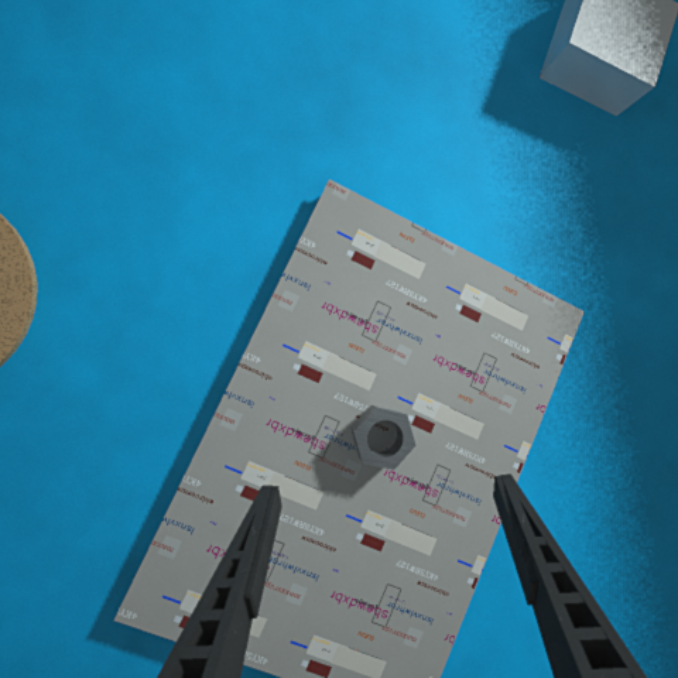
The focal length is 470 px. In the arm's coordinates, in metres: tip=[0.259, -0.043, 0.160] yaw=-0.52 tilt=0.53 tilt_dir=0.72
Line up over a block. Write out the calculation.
Block: pixel (609, 50)
Where the gripper would land: (352, 443)
Gap right in the picture ~ 0.137 m
Gap up in the picture ~ 0.192 m
Picture right, in the arm's axes = (cos(yaw), sin(yaw)) = (cos(-0.52), sin(-0.52)) = (0.868, -0.497)
Picture up, in the arm's axes = (-sin(yaw), cos(yaw)) = (0.497, 0.868)
Move = gap right * picture right + gap up * picture up = 0.137 * (0.868, -0.497) + 0.192 * (0.497, 0.868) = (0.214, 0.099) m
New position = tip + move = (0.259, -0.043) + (0.214, 0.099) = (0.473, 0.056) m
Length of the move = sqrt(0.214**2 + 0.099**2) = 0.236 m
Already lined up (within 0.02 m)? 0.236 >= 0.02, so no
